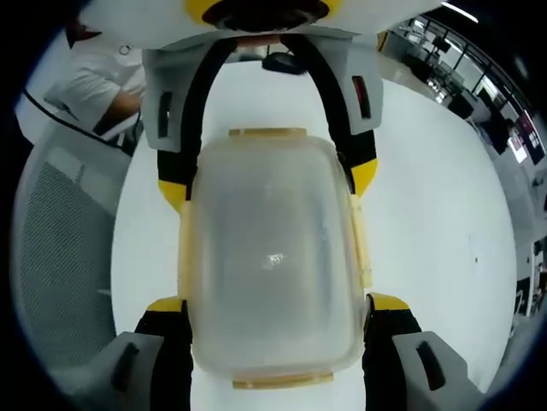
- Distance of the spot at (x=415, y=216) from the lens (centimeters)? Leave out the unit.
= 19.3
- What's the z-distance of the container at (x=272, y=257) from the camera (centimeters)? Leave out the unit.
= 15.3
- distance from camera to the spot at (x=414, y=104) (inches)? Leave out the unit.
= 12.2
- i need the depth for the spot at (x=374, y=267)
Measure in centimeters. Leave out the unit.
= 16.8
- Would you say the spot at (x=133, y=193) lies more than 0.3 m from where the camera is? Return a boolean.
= False
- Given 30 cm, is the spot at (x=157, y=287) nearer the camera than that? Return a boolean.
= True
